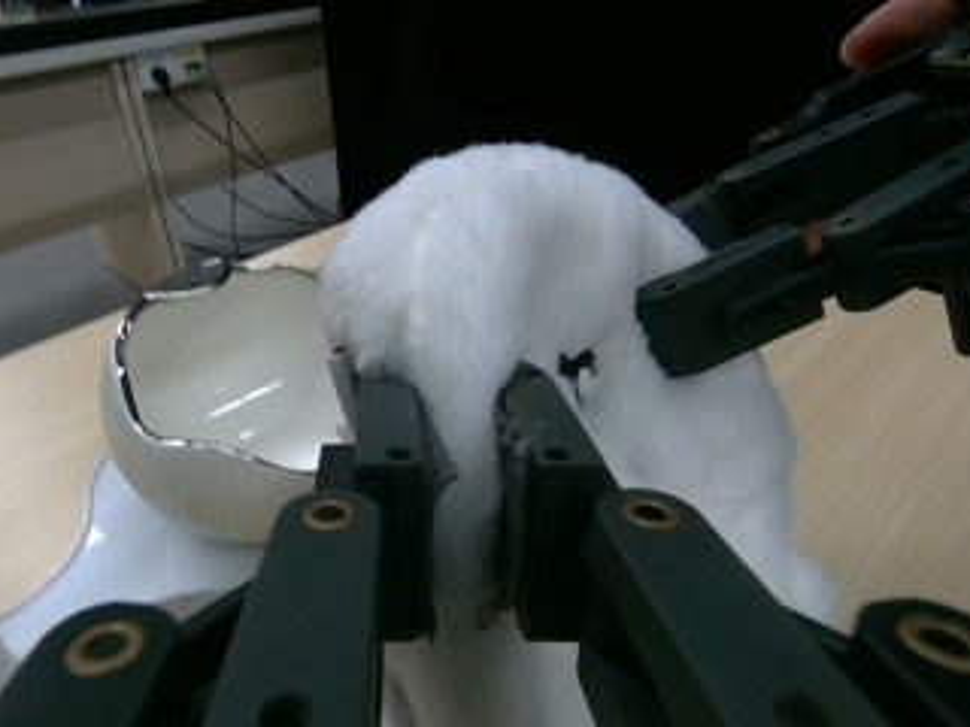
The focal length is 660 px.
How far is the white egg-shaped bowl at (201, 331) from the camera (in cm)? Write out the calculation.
True size ≈ 12.0 cm
Edge pixels: (193, 275), (251, 542)
Apparent size = √((251 - 193)² + (542 - 275)²) = 273 px
Distance = focal length × true size / apparent size = 660 × 12.0 / 273 = 29.0 cm
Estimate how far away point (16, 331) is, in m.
1.861
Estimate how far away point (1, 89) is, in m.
1.314
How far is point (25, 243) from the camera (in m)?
1.467
